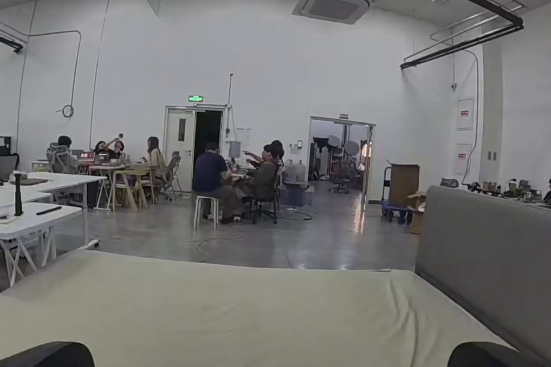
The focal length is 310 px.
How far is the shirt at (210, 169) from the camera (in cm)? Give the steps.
Physical span ≈ 56.1 cm
Endpoints: (208, 192), (212, 151)
Span in the image = sqrt((212 - 208)^2 + (192 - 151)^2) = 41 px
Distance = focal length * physical span / span in the image = 310 * 56.1 / 41 = 424.2 cm
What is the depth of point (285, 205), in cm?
656.1
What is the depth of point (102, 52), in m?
6.575
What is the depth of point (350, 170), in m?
8.050
